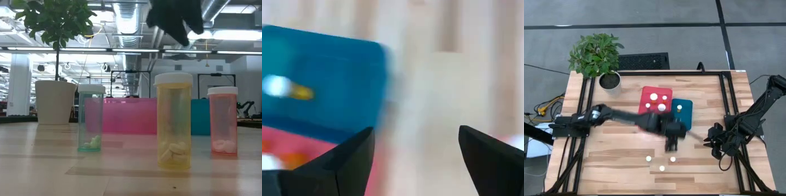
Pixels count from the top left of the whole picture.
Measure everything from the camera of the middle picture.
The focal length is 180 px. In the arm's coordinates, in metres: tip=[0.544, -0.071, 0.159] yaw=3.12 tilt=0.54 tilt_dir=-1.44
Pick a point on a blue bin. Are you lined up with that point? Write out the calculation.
Blue bin: pixel (329, 72)
Spot straight below the gripper: (416, 135)
Gap right in the picture ≈ -0.135 m
Gap up in the picture ≈ 0.099 m
Picture right, in the arm's axes = (cos(yaw), sin(yaw)) = (cos(3.12), sin(3.12)) = (-1.000, 0.022)
Picture up, in the arm's axes = (-sin(yaw), cos(yaw)) = (-0.022, -1.000)
Move = gap right × picture right + gap up × picture up = -0.135 × (-1.000, 0.022) + 0.099 × (-0.022, -1.000) = (0.133, -0.102) m
Target = tip + move = (0.544, -0.071) + (0.133, -0.102) = (0.677, -0.173) m
Length of the move = √(0.133² + (-0.102)²) = 0.168 m
Lined up (within 0.02 m)? 0.168 ≥ 0.02, so no
